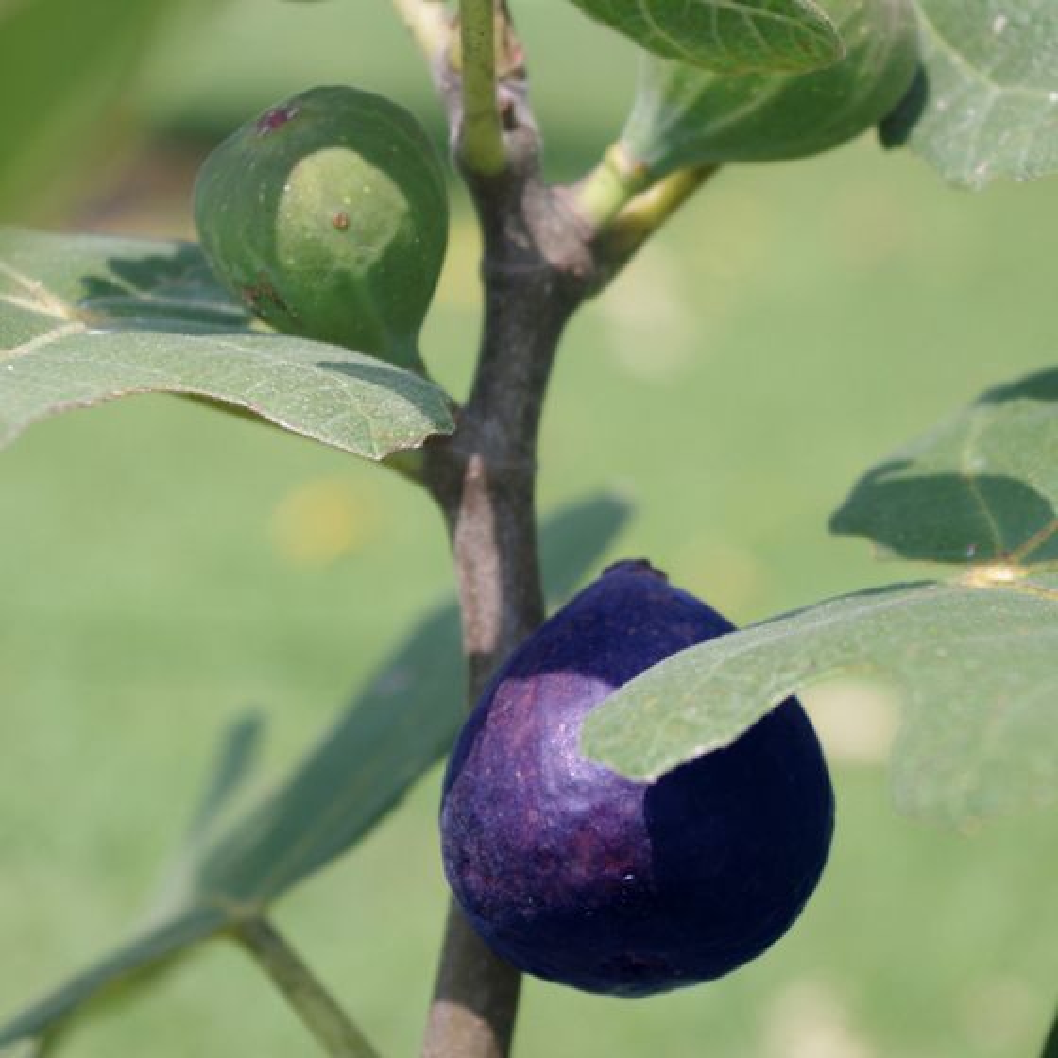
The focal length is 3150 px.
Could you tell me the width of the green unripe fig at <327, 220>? ~3.1 cm
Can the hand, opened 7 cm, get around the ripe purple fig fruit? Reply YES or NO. YES
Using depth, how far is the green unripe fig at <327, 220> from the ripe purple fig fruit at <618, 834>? ~8.4 cm
